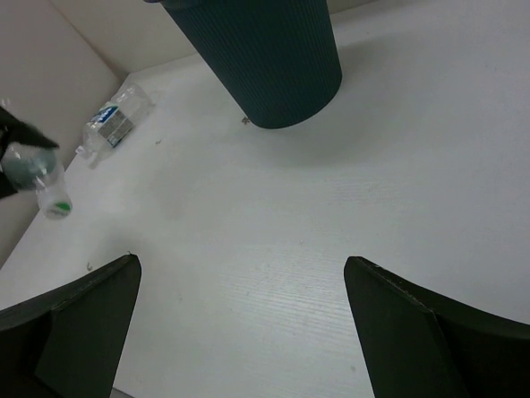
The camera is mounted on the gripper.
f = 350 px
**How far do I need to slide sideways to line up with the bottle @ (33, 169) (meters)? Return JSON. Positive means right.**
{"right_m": -0.251}

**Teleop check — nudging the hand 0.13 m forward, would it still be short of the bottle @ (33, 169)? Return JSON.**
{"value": true}

